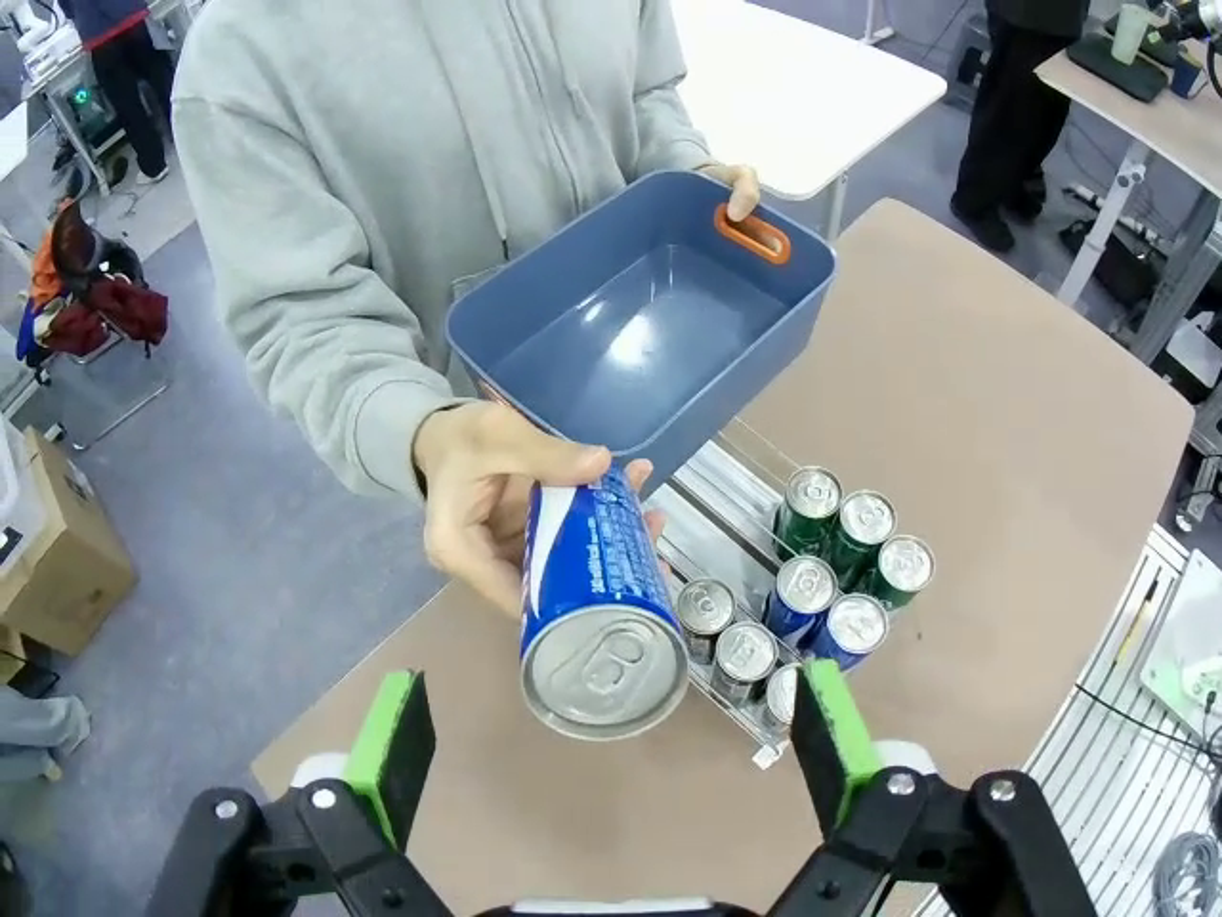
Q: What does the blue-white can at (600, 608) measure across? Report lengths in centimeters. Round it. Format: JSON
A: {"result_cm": 5}
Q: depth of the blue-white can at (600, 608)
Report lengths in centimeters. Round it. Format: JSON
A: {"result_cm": 21}
